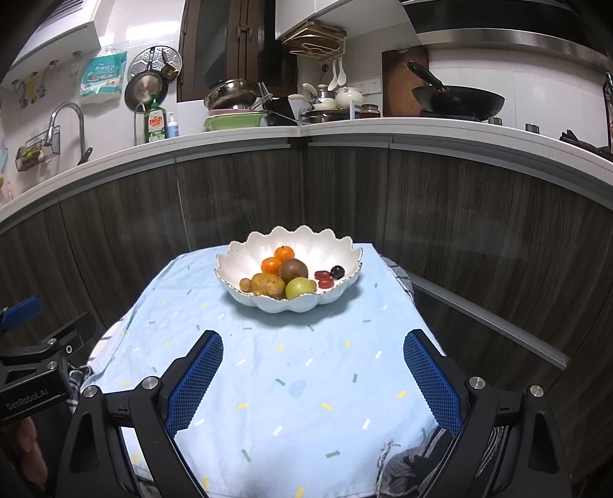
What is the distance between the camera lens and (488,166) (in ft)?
1.14

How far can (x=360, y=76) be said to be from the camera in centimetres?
107.3

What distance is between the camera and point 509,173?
12.28 inches

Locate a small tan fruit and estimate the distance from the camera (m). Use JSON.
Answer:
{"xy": [245, 284], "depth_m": 0.436}

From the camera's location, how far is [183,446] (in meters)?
0.17

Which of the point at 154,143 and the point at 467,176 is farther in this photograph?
the point at 154,143

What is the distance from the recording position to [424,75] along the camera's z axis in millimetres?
416

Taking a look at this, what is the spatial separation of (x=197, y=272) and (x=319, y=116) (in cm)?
109.5

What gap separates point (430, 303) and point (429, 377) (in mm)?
547

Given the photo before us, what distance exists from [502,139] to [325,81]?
123.4cm

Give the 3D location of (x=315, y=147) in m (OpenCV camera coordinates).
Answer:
(0.028, -0.341, 0.761)

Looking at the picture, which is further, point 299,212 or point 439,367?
point 299,212

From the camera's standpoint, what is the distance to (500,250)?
366mm

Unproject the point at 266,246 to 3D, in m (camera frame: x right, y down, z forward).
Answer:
(-0.093, -0.006, 0.561)

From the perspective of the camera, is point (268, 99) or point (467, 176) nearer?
point (467, 176)

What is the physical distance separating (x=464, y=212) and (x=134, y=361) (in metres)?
0.66

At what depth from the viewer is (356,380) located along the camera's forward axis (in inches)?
10.42

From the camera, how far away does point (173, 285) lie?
478mm
